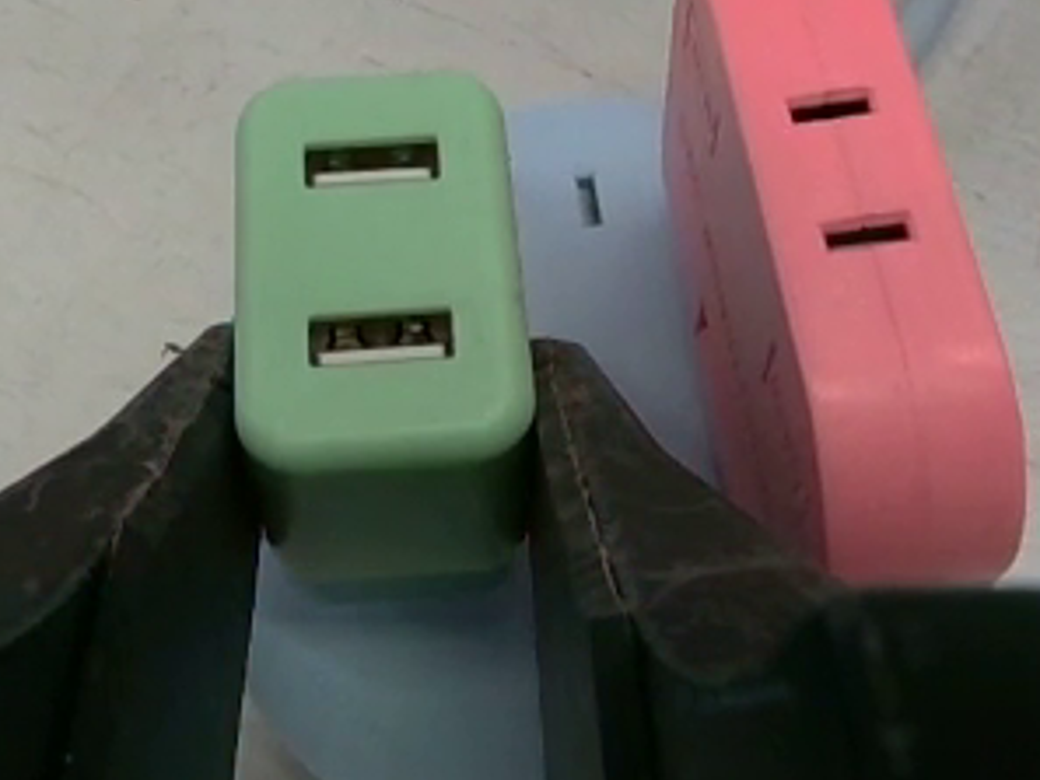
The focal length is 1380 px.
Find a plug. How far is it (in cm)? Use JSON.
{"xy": [379, 281], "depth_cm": 12.1}
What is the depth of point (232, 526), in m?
0.126
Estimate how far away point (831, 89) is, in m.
0.122
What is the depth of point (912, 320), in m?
0.110
